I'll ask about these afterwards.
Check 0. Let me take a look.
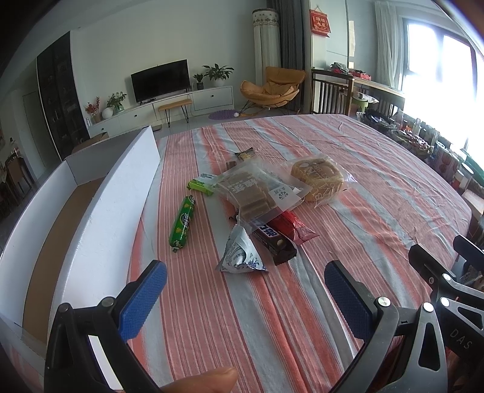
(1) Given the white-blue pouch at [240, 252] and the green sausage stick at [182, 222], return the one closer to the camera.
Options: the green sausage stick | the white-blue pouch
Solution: the white-blue pouch
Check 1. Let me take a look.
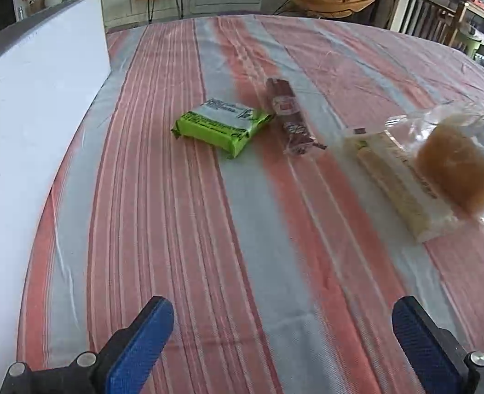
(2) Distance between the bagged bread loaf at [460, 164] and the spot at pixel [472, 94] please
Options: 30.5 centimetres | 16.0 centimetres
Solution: 30.5 centimetres
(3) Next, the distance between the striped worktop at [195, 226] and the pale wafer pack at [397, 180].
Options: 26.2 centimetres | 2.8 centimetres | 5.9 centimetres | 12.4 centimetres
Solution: 12.4 centimetres
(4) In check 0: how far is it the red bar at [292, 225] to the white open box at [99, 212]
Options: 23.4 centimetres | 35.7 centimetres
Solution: 23.4 centimetres
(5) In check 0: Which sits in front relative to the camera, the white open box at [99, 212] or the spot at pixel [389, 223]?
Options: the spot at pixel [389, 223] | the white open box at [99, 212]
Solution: the white open box at [99, 212]
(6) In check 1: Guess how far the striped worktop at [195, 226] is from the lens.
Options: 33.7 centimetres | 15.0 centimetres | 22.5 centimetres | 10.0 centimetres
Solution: 15.0 centimetres
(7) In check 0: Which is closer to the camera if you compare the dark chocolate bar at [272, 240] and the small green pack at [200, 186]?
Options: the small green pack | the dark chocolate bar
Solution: the dark chocolate bar
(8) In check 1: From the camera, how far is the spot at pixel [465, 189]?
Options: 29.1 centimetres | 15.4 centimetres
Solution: 15.4 centimetres
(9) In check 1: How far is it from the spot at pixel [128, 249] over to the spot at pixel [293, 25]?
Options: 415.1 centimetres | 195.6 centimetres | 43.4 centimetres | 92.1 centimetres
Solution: 43.4 centimetres
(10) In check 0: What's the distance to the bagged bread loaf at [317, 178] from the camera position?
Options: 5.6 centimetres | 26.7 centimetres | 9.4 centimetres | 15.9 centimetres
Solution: 26.7 centimetres
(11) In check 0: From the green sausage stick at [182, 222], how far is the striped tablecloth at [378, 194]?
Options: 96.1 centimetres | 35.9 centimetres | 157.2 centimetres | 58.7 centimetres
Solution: 35.9 centimetres
